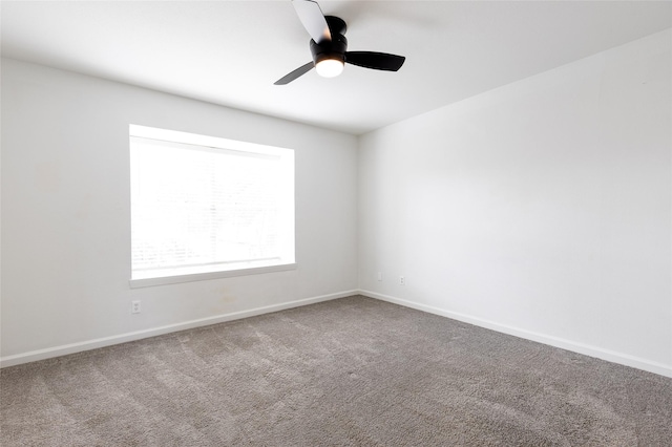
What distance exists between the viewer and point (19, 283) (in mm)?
2656

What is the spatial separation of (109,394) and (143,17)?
2502 mm

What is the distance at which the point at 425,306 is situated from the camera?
408 centimetres

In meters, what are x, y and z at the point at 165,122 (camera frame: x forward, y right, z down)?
(3.36, -1.76, -1.04)

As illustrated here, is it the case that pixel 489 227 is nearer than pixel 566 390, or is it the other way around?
pixel 566 390

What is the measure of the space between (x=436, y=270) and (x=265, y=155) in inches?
106

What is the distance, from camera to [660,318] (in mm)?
2410

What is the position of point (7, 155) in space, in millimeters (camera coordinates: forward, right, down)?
(2613, -2627, -542)

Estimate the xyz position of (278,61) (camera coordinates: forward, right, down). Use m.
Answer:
(2.71, -0.48, -1.35)

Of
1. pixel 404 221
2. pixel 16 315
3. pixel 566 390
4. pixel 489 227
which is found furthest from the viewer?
pixel 404 221

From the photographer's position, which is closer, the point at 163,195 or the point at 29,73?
the point at 29,73

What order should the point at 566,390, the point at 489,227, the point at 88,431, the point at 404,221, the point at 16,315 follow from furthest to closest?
the point at 404,221 > the point at 489,227 > the point at 16,315 > the point at 566,390 > the point at 88,431

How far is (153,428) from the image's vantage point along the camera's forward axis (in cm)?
183

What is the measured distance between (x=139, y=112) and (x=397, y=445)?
352 cm

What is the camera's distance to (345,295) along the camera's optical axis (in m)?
4.88

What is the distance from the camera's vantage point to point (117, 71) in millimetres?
2863

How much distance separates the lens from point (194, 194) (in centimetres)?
393

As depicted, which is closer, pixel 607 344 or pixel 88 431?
pixel 88 431

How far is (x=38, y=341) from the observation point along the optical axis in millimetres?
2723

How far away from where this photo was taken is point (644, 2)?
2047 mm

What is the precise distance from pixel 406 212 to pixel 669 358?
2696 millimetres

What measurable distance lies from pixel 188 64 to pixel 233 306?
8.37 ft

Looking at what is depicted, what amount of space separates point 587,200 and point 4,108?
15.8 feet
